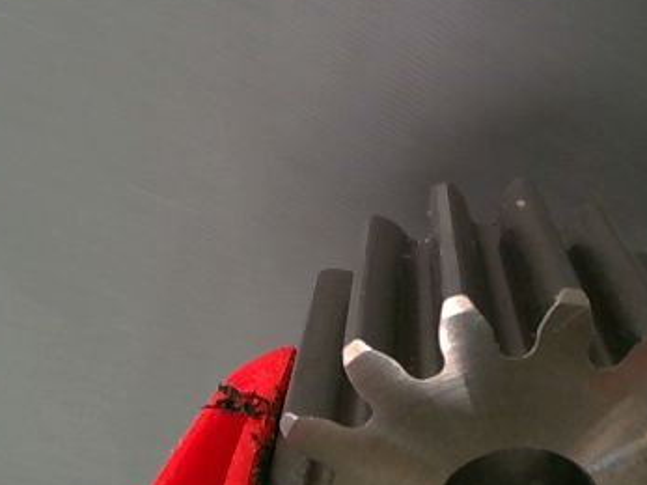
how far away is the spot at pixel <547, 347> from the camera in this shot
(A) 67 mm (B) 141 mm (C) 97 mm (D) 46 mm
A
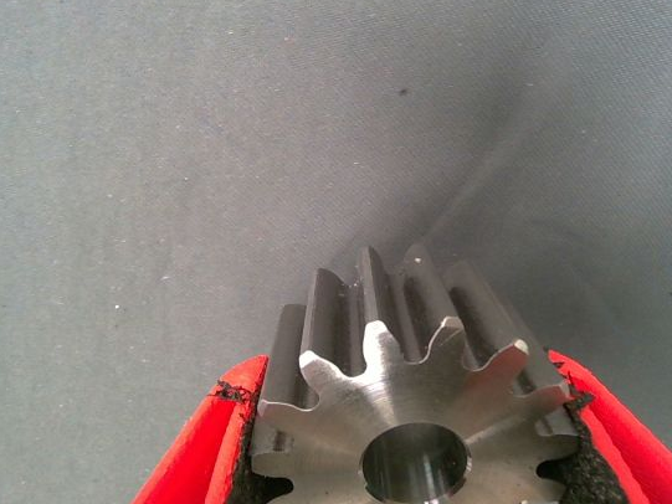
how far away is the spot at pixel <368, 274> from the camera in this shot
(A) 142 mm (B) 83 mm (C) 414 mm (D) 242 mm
B
